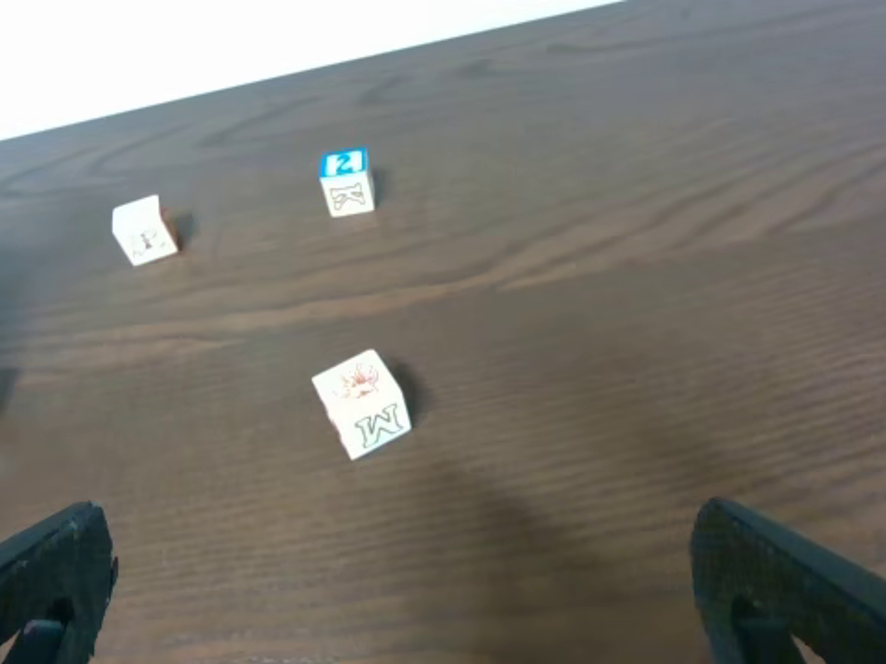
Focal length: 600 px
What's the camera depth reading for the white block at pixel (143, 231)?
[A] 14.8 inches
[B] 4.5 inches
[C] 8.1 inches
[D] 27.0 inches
A
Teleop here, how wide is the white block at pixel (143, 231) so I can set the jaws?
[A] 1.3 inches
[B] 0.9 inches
A
